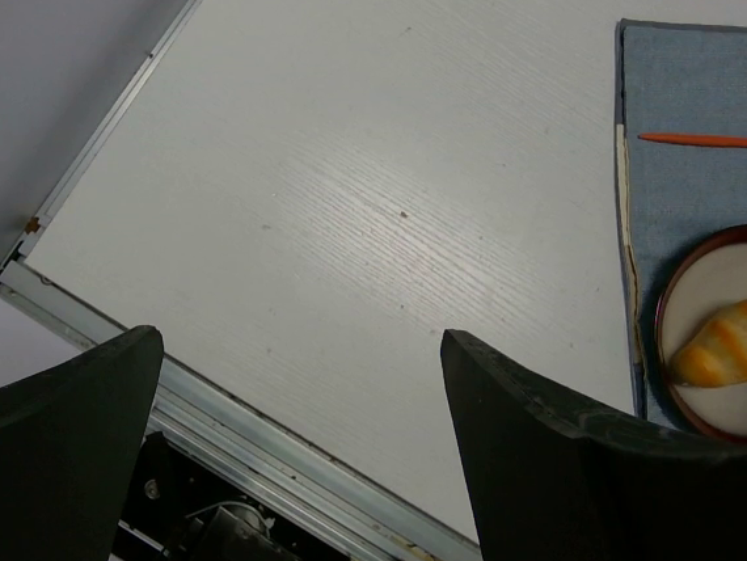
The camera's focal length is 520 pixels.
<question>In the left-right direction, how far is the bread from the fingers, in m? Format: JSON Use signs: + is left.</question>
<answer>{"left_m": -0.331}</answer>
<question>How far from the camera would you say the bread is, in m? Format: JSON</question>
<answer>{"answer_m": 0.420}</answer>
